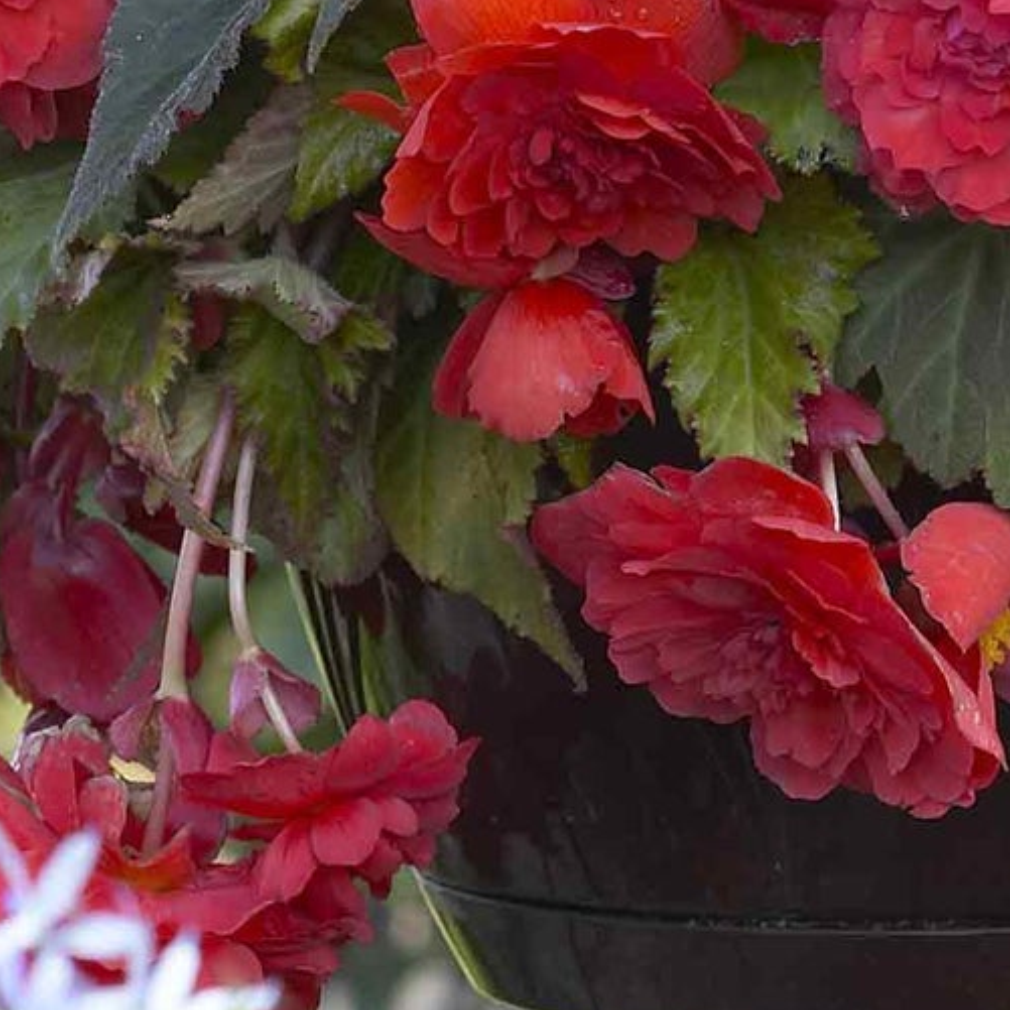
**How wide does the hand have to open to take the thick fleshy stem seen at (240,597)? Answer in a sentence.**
The true width of the thick fleshy stem seen at (240,597) is 0.004 m.

